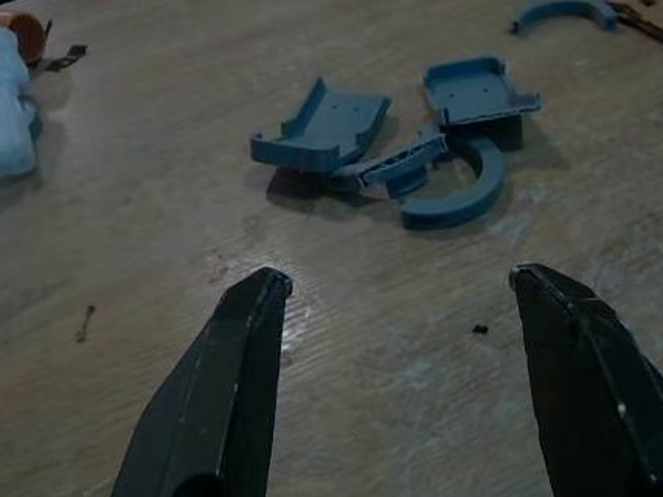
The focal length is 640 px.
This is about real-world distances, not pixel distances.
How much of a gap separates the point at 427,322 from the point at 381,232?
5.6 cm

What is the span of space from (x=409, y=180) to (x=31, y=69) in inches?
13.71

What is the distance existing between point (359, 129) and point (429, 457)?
0.18 m

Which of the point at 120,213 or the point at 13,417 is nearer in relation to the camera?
the point at 13,417

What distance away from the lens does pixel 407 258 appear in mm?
269

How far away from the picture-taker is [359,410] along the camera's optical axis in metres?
0.22

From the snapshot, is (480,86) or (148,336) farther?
(480,86)

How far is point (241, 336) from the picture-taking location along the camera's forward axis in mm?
85

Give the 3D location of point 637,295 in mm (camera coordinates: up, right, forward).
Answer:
(-18, 114, 234)

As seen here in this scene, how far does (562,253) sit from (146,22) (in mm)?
407

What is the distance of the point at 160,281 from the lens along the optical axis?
0.950ft

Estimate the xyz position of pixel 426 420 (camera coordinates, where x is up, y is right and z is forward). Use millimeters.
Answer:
(-57, 32, 216)

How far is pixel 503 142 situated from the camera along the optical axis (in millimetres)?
313

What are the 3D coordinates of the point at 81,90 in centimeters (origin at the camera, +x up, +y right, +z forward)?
(11.2, -17.6, 44.9)

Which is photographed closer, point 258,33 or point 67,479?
point 67,479

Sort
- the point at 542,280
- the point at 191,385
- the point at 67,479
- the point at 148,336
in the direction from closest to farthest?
the point at 191,385, the point at 542,280, the point at 67,479, the point at 148,336

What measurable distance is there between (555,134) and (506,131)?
0.02m

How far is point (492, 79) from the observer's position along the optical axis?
0.35 metres

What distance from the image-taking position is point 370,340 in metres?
0.24

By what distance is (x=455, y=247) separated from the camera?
0.880ft

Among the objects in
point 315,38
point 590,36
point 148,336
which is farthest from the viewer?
point 315,38

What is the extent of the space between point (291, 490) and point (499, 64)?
25.2 centimetres

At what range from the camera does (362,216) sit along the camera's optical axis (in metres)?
0.29
